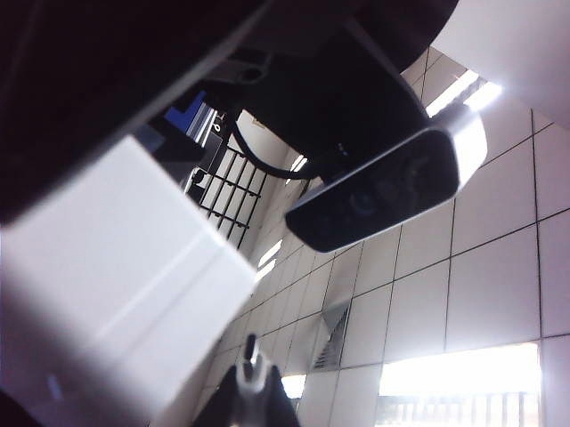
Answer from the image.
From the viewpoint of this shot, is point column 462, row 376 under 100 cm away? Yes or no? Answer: No.
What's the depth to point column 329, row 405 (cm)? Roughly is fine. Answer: 256 cm.
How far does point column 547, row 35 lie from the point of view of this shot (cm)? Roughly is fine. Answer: 135 cm.
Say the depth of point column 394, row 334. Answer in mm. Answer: 2270 mm.
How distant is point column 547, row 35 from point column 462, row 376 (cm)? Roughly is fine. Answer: 137 cm.
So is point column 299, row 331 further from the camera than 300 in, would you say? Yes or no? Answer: No.
